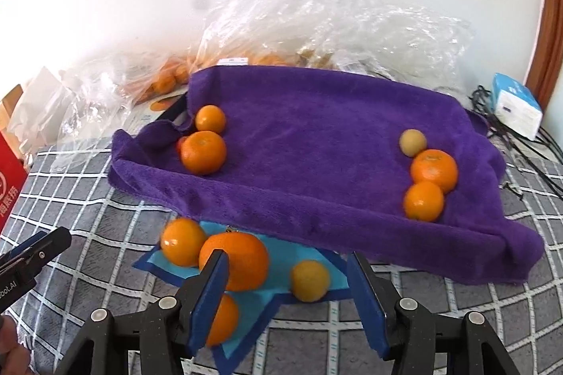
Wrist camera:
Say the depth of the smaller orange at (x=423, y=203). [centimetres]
About 15.5 cm.
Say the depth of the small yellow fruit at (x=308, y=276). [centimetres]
About 13.5 cm.
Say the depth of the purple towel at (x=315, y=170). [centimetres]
About 20.8 cm.
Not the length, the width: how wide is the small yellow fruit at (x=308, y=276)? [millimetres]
Best guess: 23 mm.
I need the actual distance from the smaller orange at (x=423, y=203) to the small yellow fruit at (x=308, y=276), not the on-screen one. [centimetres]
It's about 9.6 cm.
